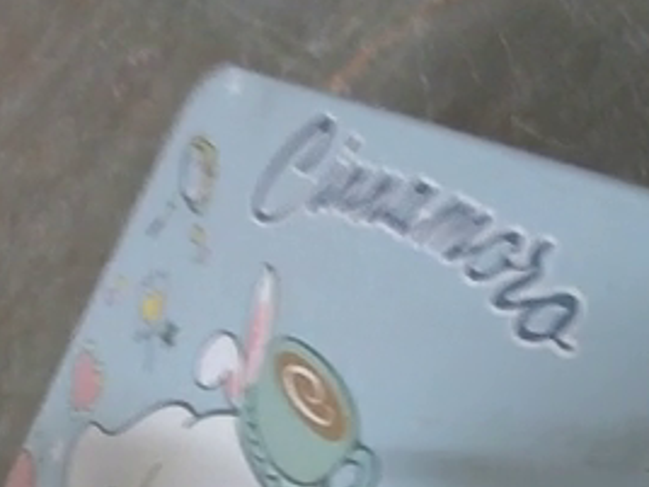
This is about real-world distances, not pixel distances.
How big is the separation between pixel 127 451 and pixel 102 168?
27.9 cm

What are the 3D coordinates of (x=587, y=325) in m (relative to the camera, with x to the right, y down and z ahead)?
(0.031, 0.010, 0.116)

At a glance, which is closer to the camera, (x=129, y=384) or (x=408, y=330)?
(x=408, y=330)

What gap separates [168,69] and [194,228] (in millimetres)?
246

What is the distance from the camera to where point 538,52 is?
251mm

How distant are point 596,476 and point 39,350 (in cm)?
37.2

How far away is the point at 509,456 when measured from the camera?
11.7cm

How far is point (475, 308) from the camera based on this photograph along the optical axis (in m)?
0.129

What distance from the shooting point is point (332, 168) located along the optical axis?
165 millimetres

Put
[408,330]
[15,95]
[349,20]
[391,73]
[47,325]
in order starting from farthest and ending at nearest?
[15,95], [47,325], [349,20], [391,73], [408,330]

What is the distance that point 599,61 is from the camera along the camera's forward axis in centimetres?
23.4

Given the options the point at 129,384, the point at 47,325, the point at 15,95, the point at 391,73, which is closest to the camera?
the point at 129,384

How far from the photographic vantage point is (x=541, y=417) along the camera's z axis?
0.116 m

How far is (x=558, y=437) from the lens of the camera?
0.113 m

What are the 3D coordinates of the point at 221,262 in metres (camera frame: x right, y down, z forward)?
(-0.020, 0.004, 0.182)

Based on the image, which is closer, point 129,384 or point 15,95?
point 129,384

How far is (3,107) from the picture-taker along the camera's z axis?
61.2 cm

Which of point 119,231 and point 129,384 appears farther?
point 119,231

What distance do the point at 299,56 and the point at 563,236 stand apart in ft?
0.762

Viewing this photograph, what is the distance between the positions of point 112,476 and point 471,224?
98 millimetres

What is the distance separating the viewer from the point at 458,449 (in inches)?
4.86

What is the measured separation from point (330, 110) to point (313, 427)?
0.059m

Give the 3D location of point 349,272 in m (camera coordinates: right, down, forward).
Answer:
(0.004, 0.005, 0.151)
